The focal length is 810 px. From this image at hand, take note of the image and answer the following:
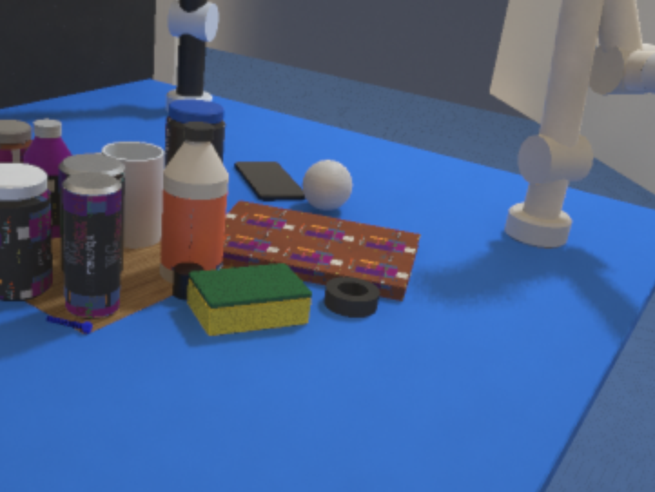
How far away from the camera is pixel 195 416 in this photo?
2.127 feet

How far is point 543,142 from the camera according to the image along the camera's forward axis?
3.403ft

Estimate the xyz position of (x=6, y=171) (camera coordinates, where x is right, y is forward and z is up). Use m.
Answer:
(-0.308, 0.760, 0.072)

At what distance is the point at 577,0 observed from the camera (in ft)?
3.250

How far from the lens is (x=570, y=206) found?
124.8 cm

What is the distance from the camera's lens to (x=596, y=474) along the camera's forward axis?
79.30 inches

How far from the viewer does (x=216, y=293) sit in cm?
77.1

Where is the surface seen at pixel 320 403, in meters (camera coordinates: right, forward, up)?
(-0.006, 0.689, -0.135)

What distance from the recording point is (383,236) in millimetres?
1003

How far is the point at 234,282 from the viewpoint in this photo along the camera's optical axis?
797mm

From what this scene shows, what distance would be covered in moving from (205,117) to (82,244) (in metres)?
0.302

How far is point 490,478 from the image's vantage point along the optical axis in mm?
629

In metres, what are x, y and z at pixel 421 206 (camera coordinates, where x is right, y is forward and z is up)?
(0.133, 1.171, 0.056)

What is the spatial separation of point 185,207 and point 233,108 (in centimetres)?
76.6
